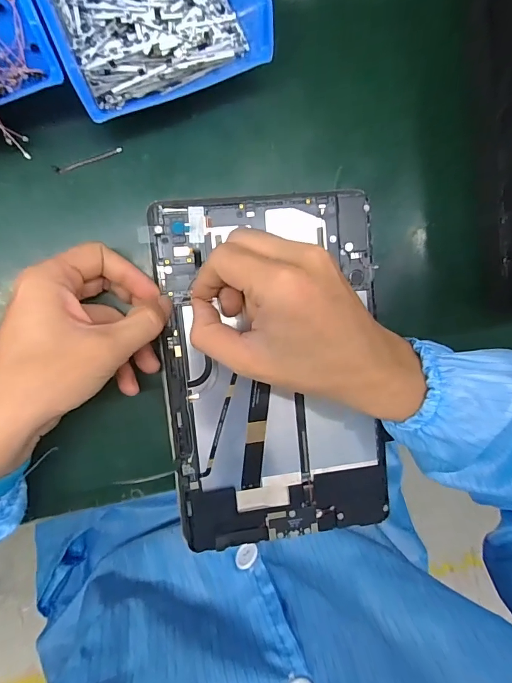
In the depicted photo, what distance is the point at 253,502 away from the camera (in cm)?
29.3

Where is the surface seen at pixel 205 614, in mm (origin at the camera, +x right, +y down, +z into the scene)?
(-34, 187, 280)

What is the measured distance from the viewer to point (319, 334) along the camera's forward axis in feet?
0.704

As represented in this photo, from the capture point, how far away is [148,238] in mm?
273

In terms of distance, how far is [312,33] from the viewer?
296 millimetres

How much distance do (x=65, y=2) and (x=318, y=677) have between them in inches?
16.86

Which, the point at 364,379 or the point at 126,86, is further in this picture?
the point at 126,86

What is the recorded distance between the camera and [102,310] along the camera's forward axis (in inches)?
10.97

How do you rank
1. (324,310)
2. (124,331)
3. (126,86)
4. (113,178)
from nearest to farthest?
1. (324,310)
2. (124,331)
3. (126,86)
4. (113,178)

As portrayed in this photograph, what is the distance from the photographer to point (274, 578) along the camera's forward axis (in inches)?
11.22

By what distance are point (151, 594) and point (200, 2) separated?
0.418 m

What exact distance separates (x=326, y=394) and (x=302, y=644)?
0.474ft

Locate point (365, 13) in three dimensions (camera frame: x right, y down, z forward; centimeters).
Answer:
(7.9, -23.8, 29.6)

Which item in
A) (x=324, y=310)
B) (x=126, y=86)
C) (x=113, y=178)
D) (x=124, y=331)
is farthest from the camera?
(x=113, y=178)

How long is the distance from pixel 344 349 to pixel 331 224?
0.109 metres

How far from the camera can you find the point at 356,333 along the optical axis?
0.732 ft

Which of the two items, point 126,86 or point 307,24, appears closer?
point 126,86

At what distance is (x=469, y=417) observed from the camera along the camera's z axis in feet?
0.774

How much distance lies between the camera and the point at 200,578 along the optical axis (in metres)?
0.312

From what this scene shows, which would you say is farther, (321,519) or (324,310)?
(321,519)

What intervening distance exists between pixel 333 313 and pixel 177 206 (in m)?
0.130

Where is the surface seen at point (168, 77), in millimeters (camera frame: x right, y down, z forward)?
(-57, -171, 264)
